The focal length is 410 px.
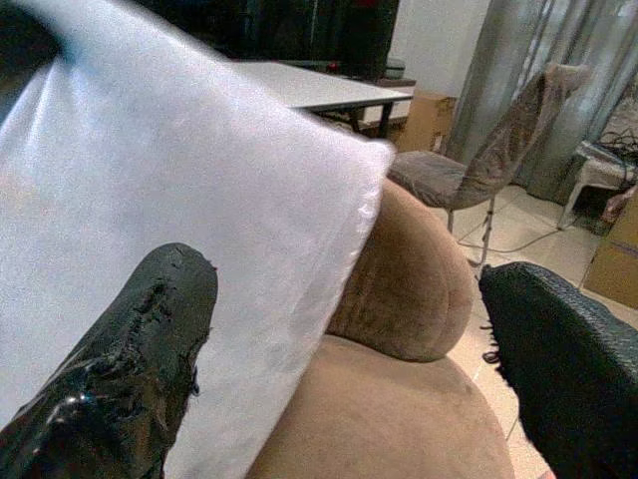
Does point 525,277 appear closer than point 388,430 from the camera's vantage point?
Yes

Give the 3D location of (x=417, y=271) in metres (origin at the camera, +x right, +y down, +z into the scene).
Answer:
(0.172, 0.060, 0.700)

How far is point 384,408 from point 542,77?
1.02m

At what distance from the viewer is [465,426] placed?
633 millimetres

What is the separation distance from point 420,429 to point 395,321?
0.18 m

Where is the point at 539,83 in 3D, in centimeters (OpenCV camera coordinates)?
(62.6, -43.2, 113.5)

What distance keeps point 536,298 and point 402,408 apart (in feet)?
2.04

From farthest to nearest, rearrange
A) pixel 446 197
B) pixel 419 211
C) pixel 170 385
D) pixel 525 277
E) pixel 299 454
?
1. pixel 446 197
2. pixel 419 211
3. pixel 299 454
4. pixel 525 277
5. pixel 170 385

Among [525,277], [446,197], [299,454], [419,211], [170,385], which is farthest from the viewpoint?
[446,197]

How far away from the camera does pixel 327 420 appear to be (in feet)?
1.98

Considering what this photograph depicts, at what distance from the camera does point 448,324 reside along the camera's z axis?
0.72 m

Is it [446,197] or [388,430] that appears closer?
[388,430]

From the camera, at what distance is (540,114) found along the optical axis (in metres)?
1.19

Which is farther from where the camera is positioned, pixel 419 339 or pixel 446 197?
pixel 446 197

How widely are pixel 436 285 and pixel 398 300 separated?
0.07 metres

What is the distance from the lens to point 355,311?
0.75 metres

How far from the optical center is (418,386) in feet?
2.29

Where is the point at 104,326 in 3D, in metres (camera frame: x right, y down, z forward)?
(-0.035, 0.015, 0.067)

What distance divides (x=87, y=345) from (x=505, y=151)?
1.43 meters

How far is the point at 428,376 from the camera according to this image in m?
0.73

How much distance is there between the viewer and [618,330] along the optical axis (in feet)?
0.23

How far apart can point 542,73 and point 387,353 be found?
0.93 m

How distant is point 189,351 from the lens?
7.8 centimetres
